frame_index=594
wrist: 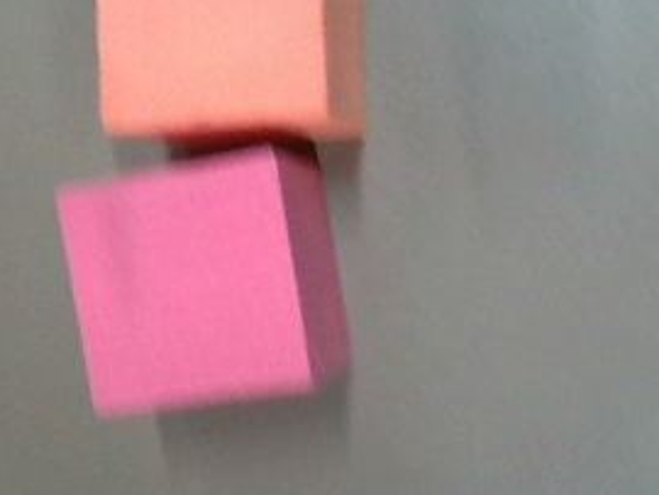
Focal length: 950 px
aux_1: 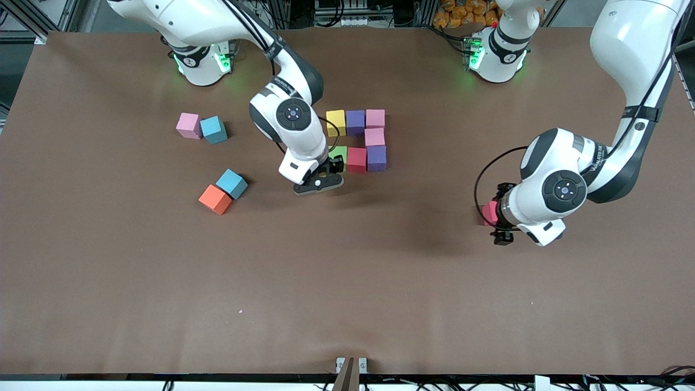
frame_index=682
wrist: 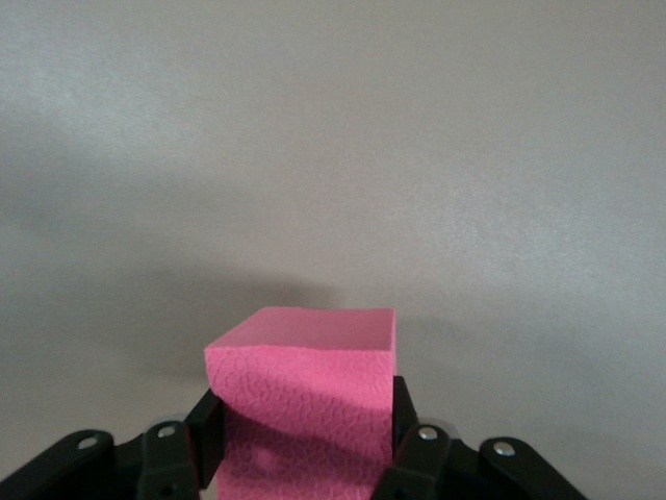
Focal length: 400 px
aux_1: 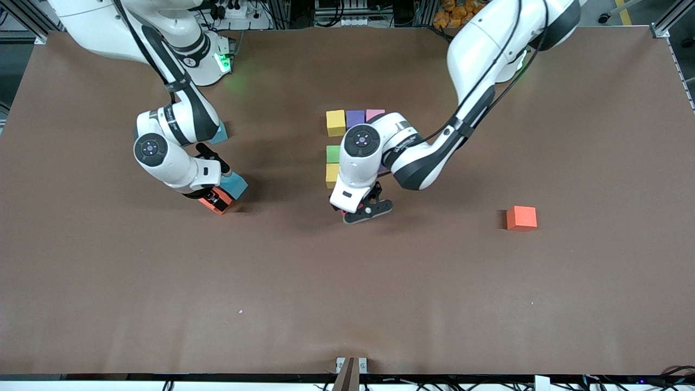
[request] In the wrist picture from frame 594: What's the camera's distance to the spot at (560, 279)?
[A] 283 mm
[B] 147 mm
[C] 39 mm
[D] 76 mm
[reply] A
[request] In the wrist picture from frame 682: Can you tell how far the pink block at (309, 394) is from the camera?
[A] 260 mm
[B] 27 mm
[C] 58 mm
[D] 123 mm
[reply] D
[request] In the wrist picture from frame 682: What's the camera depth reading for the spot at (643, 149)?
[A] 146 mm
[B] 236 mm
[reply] B
